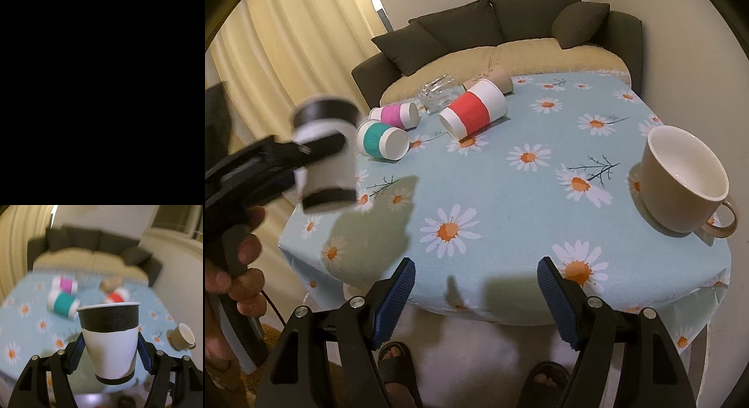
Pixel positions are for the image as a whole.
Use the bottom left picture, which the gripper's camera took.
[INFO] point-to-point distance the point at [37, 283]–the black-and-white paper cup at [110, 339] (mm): 455
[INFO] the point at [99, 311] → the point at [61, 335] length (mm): 204
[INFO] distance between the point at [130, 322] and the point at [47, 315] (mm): 271
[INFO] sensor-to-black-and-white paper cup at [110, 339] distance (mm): 77
